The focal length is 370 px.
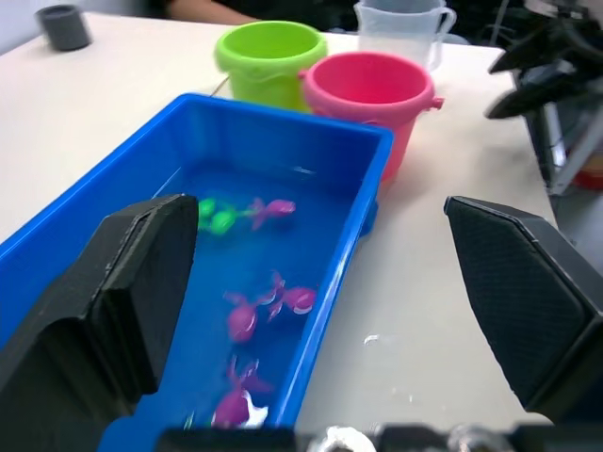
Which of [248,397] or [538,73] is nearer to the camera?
[248,397]

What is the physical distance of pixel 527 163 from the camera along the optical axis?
1.260ft

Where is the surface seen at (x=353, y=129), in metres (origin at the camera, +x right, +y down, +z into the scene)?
(0.042, -0.075, 0.293)

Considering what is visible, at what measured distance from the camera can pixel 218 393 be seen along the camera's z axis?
220 mm

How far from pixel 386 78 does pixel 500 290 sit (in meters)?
0.328

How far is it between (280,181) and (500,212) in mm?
281

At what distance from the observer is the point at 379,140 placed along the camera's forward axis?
0.954 ft

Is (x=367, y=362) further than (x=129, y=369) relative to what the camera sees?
Yes

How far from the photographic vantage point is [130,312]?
6.0 cm

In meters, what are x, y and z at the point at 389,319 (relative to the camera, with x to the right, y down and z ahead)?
(0.062, 0.066, 0.257)

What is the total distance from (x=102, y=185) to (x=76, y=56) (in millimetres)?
474

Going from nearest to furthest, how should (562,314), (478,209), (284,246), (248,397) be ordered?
(562,314), (478,209), (248,397), (284,246)

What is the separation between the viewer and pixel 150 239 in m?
0.067

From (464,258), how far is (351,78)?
0.315 metres

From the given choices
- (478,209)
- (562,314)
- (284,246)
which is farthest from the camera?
(284,246)

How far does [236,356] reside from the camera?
0.769 feet

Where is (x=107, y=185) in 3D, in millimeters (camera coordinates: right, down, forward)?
(-138, -28, 266)

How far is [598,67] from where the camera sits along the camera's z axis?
0.325 metres

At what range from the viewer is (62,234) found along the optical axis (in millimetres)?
240

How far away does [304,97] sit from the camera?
1.064 ft

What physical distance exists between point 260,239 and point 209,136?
0.381 feet

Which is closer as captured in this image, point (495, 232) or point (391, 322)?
point (495, 232)

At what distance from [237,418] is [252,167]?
219 mm
